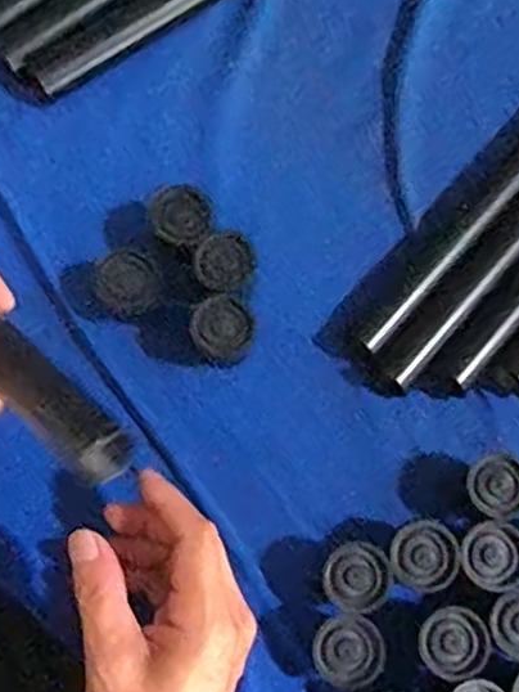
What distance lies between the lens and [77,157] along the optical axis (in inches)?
18.13

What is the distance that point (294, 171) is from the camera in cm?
46.2

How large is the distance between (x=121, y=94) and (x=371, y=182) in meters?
0.162

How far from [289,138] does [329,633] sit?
0.293 m

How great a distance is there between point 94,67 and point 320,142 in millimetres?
145

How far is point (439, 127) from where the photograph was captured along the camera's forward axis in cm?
47.1

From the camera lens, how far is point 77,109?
468mm

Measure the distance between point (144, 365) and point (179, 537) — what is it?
128 millimetres

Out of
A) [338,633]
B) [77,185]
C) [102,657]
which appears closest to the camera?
[102,657]

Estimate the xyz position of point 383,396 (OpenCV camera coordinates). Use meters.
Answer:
(0.069, 0.030, 0.405)

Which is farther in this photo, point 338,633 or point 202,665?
point 338,633

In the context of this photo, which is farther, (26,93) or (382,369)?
(26,93)

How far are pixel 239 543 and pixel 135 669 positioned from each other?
10.4cm

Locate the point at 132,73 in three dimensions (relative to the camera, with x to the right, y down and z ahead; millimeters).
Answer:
(-77, -163, 474)

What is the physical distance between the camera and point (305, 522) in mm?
394

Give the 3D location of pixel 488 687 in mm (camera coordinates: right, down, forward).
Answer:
(112, 167, 340)

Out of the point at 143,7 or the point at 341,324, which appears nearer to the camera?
the point at 341,324

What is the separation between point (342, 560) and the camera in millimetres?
363

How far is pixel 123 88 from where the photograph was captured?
473 mm

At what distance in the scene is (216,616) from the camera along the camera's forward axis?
0.309 meters

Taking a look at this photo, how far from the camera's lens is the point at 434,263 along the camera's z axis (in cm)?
42.6

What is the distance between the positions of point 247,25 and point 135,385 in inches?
9.27

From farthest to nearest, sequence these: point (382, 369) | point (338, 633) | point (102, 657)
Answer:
point (382, 369)
point (338, 633)
point (102, 657)
